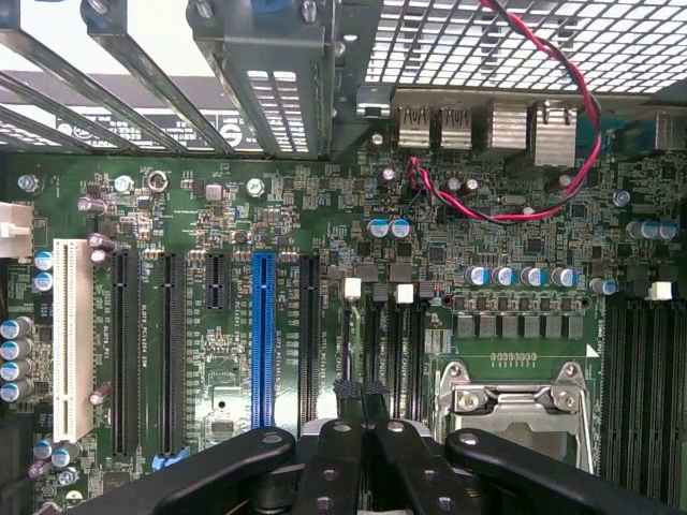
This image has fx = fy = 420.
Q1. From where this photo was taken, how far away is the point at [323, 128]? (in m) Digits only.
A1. 0.144

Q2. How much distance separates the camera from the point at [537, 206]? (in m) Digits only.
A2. 0.198

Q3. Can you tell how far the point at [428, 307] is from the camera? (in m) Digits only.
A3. 0.195

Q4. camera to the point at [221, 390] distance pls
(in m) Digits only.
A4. 0.194

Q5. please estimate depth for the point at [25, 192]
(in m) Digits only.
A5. 0.187

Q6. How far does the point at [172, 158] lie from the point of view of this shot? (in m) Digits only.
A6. 0.190

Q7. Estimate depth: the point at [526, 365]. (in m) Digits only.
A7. 0.199

